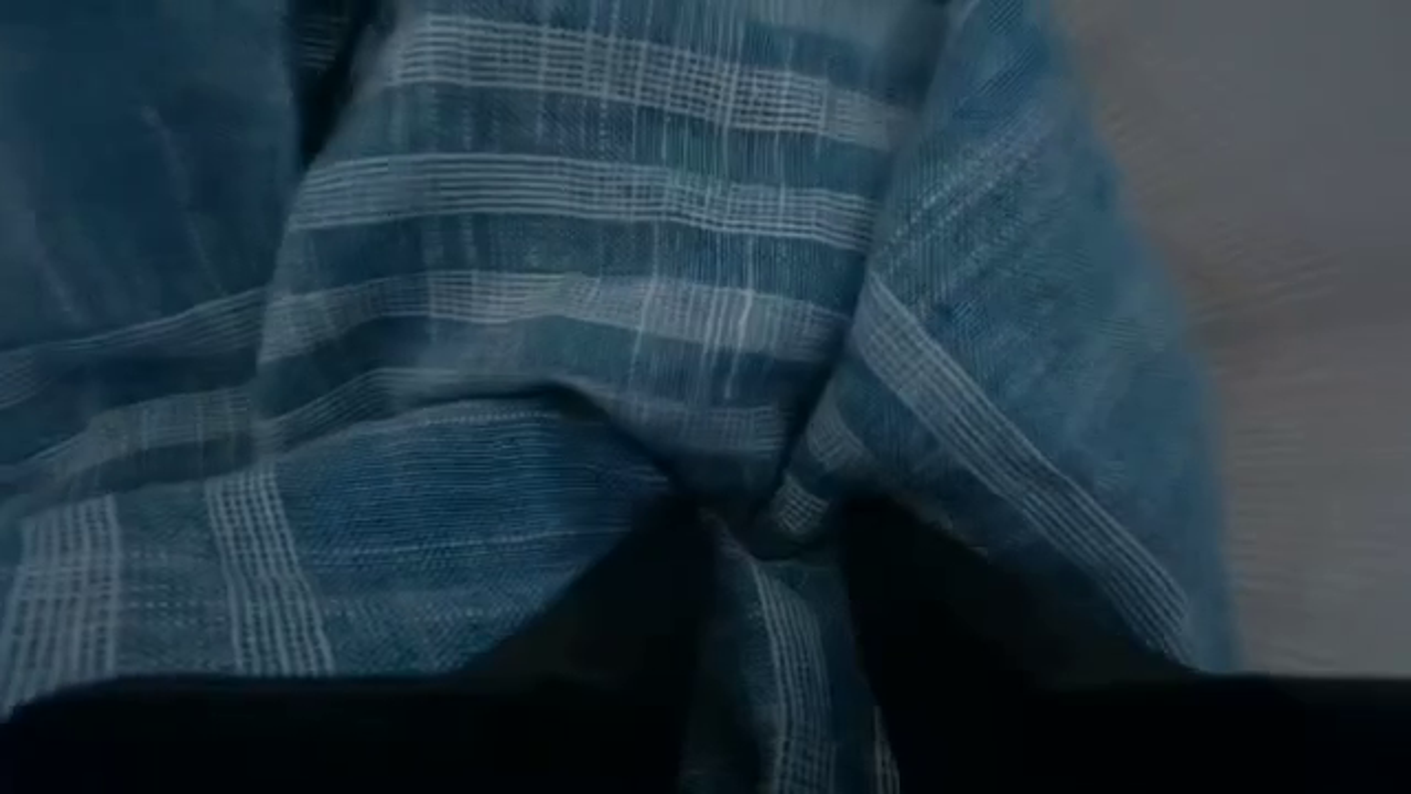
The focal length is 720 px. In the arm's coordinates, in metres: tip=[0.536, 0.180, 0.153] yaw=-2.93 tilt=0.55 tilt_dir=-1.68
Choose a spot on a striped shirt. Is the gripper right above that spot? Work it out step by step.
Striped shirt: at (770, 629)
Where the gripper would land: (776, 527)
Gap right in the image ~ -0.006 m
Gap up in the image ~ -0.013 m
Image right, in the arm's axes = (cos(yaw), sin(yaw)) = (cos(-2.93), sin(-2.93)) = (-0.978, -0.210)
Image up, in the arm's axes = (-sin(yaw), cos(yaw)) = (0.210, -0.978)
Move = gap right * image right + gap up * image up = -0.006 * (-0.978, -0.210) + (-0.013) * (0.210, -0.978) = (0.003, 0.014) m
Goal = tip + move = (0.536, 0.180) + (0.003, 0.014) = (0.539, 0.194) m
Length of the move = sqrt(0.003**2 + 0.014**2) = 0.014 m
Lined up (within 0.02 m)? 0.014 < 0.02, so yes
